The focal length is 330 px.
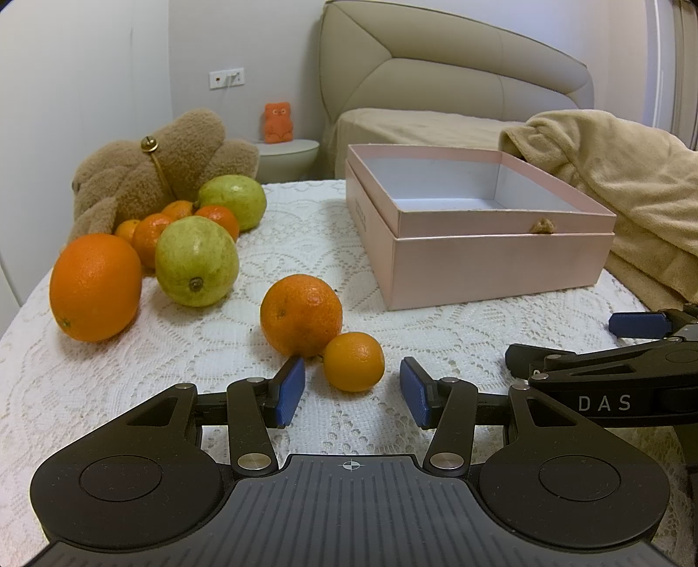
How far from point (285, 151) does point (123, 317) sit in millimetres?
1250

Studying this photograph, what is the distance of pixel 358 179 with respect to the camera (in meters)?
0.273

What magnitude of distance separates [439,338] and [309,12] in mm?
1638

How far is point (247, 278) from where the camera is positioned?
0.239 m

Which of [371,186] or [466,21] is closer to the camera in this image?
[371,186]

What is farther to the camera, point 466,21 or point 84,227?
point 466,21

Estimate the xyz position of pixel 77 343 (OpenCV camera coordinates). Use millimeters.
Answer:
(-193, 39, 170)

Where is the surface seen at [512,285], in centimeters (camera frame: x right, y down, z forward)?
(11.6, -0.3, 21.3)

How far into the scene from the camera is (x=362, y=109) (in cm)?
122.8

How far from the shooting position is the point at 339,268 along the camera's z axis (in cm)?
25.0

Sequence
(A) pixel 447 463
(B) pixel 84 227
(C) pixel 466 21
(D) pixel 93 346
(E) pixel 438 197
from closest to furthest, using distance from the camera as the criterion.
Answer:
(A) pixel 447 463 < (D) pixel 93 346 < (B) pixel 84 227 < (E) pixel 438 197 < (C) pixel 466 21

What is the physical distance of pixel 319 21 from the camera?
1.153m

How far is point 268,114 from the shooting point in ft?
4.459

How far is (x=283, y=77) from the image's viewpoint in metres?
1.302

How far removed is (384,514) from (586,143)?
0.416m

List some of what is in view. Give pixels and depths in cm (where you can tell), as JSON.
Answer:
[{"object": "beige blanket", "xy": [633, 175]}, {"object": "medium orange", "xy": [301, 315], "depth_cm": 15.7}, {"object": "large orange", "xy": [95, 286], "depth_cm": 15.1}, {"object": "orange figurine", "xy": [276, 122], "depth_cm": 137.5}, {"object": "brown plush toy", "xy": [144, 175], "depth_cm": 26.0}, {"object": "bed", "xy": [436, 122]}]

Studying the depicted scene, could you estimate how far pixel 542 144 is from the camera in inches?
12.22

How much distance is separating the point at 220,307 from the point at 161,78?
4.834 ft
